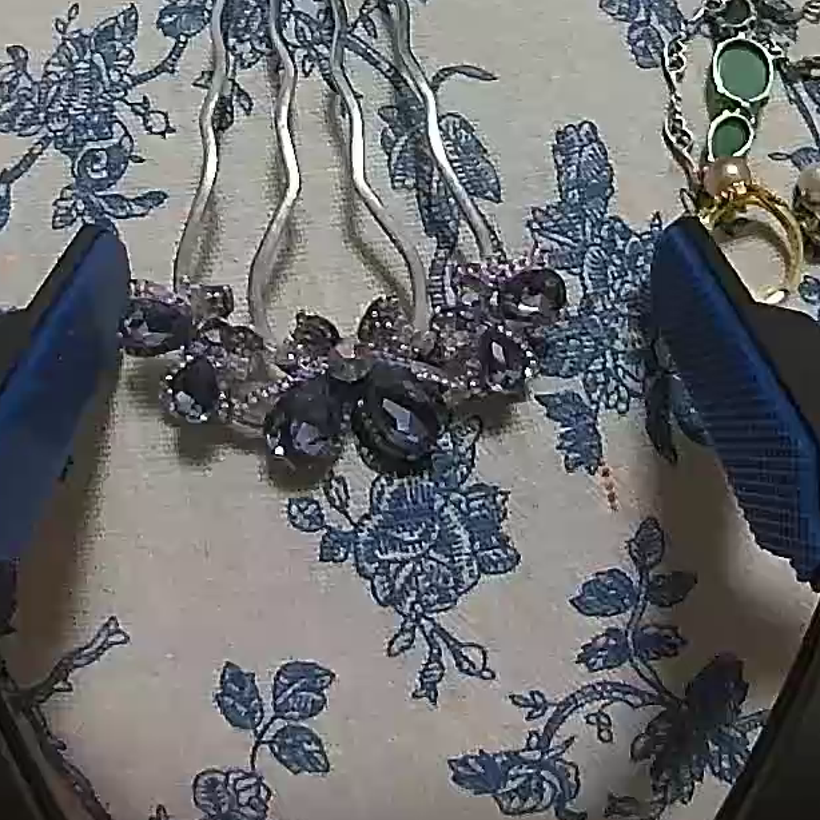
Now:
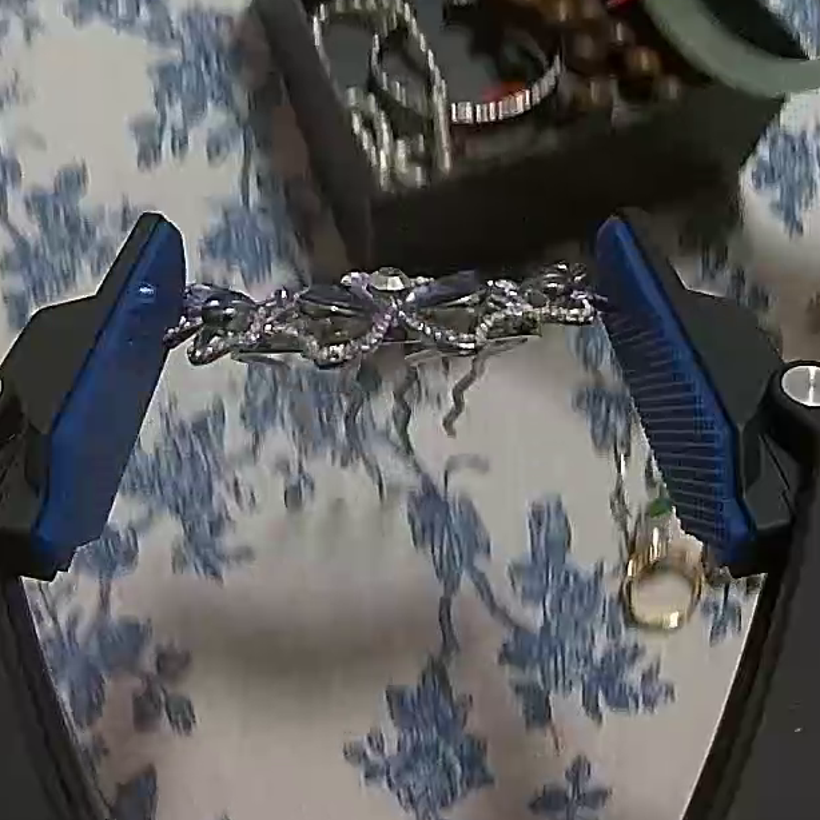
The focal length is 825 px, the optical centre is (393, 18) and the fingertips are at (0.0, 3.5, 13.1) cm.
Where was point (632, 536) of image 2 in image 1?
[699, 174]
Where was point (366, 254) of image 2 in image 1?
out of view
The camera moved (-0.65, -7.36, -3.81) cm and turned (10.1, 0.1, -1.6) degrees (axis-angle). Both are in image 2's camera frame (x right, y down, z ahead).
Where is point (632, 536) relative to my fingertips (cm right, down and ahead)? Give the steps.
Match in image 1: (699, 174)
Lens distortion: too large to triangulate
Depth ≈ 16.6 cm
Right of the camera ≈ 5.8 cm
Down from the camera ≈ 12.6 cm
From the fingertips = (right, down, depth) − fingertips = (5.8, 12.6, 16.6) − (0.0, 3.5, 13.1) = (5.8, 9.1, 3.5) cm
Would closing now pinch that exact spot? no
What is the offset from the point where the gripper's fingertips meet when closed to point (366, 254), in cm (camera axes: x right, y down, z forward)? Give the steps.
Match in image 1: out of view, so can't triangulate
Depth ≈ 19.7 cm
Right of the camera ≈ -0.7 cm
Down from the camera ≈ 5.8 cm
From the fingertips = (right, down, depth) − fingertips = (-0.7, 5.8, 19.7) − (0.0, 3.5, 13.1) = (-0.7, 2.3, 6.6) cm
Would closing now pinch that exact spot? no
